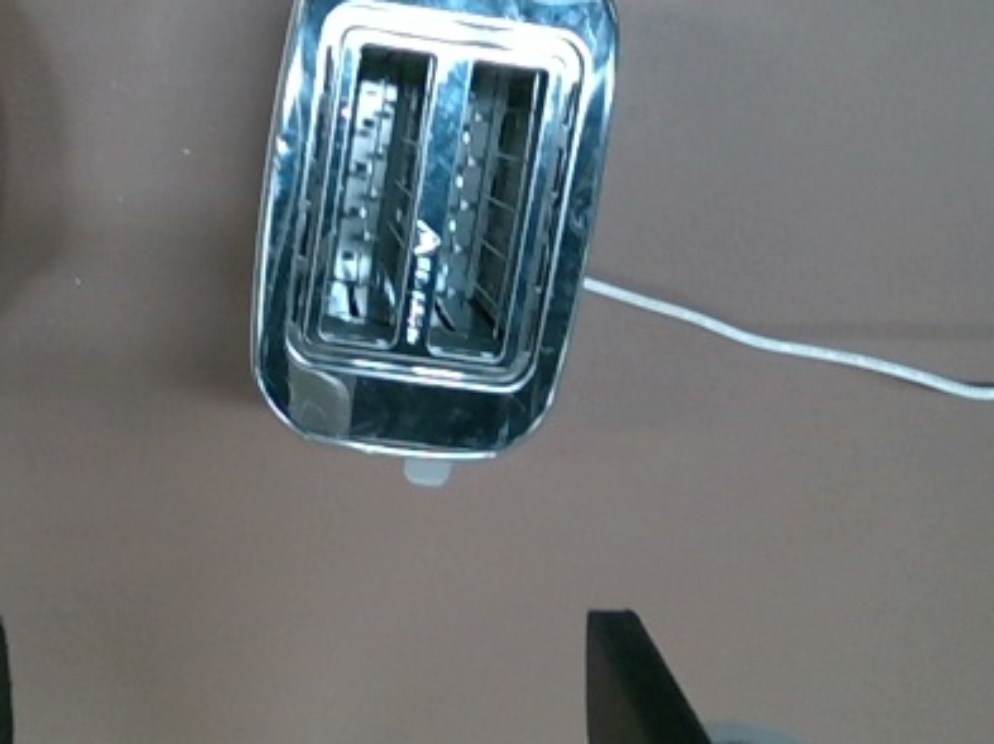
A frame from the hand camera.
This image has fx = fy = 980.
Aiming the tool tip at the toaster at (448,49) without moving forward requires 53 mm to the right and 129 mm up.
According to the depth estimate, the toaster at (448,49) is 448 mm from the camera.
